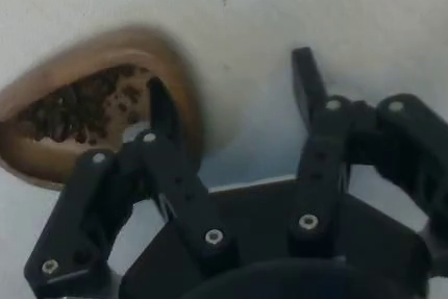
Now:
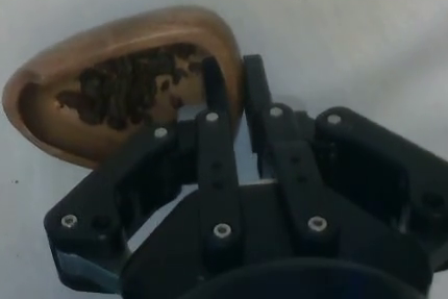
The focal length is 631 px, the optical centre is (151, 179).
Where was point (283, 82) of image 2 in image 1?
[235, 155]
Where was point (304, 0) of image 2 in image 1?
[229, 64]
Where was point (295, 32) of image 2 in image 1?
[230, 100]
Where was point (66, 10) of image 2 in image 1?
out of view
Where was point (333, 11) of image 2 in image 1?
[269, 69]
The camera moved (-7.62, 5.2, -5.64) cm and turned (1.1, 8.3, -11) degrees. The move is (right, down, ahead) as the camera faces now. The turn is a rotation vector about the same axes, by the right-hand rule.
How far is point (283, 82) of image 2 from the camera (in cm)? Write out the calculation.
In image 1: (235, 155)
Lens distortion: small
With the camera's turn undone = (235, 155) rotated by (-1.1, -8.3, 11) degrees = (145, 175)
Parallax in x = 145 - 283 = -138 px
Pixels from centre = 145 - 151 = -6 px
Depth = (focal length * move right - pixels from centre * move ahead) / parallax = (631 * (-7.62) - (-6) * (-5.64)) / (-138) = (-4808.22 - 33.84) / (-138) = -4842.06 / (-138) = 35.1 cm
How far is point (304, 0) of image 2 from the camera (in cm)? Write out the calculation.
In image 1: (229, 64)
Lens distortion: small
With the camera's turn undone = (229, 64) rotated by (-1.1, -8.3, 11) degrees = (157, 86)
Parallax in x = 157 - 304 = -147 px
Pixels from centre = 157 - 151 = 6 px
Depth = (focal length * move right - pixels from centre * move ahead) / parallax = (631 * (-7.62) - 6 * (-5.64)) / (-147) = (-4808.22 - (-33.84)) / (-147) = -4774.38 / (-147) = 32.5 cm
